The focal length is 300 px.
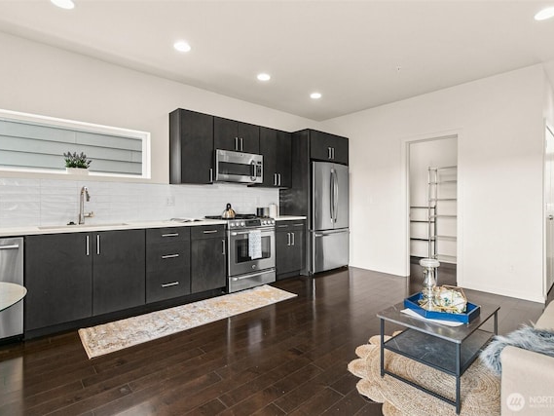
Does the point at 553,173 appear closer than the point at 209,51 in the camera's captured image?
No

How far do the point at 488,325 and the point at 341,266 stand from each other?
2807 millimetres

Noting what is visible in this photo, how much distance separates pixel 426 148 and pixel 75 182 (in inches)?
245

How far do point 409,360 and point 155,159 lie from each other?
3693mm

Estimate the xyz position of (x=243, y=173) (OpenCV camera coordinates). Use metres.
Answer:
(-0.50, -0.52, 4.62)

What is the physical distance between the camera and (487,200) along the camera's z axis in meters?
4.04

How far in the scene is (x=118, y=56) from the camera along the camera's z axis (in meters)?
3.57

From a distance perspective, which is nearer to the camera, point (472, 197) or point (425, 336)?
point (425, 336)

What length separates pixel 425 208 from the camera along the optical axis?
6.14 meters

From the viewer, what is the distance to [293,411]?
179cm

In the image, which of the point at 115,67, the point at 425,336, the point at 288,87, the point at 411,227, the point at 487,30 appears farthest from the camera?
the point at 411,227

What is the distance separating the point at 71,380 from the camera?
215 centimetres

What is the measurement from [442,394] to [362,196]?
3959mm

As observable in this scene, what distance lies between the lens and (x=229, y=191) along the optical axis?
488cm

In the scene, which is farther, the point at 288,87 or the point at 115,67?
the point at 288,87

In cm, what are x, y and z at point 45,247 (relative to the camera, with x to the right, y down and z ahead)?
(-214, 37, 283)

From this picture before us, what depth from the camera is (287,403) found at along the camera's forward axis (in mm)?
1865

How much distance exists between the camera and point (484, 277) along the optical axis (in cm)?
410

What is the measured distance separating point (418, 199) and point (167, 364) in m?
5.77

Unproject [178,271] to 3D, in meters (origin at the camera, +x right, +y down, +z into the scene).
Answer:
(-1.19, 0.77, 3.69)

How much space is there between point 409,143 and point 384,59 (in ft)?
6.07

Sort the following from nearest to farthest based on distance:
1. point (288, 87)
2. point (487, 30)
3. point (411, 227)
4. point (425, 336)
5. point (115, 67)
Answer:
1. point (425, 336)
2. point (487, 30)
3. point (115, 67)
4. point (288, 87)
5. point (411, 227)

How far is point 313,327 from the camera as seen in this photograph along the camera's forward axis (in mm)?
2982
